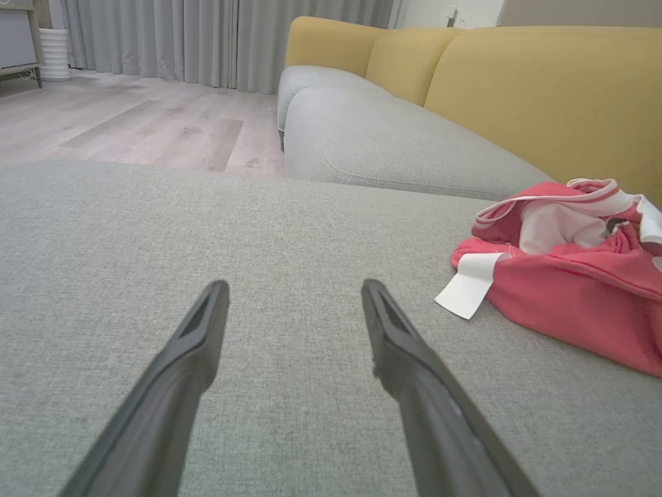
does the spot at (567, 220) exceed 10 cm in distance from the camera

yes

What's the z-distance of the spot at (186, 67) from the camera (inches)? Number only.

125.1

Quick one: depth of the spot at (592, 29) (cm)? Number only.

87.9

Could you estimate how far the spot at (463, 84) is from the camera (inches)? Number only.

52.4

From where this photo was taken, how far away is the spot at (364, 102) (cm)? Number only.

113.3

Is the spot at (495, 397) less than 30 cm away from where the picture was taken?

yes

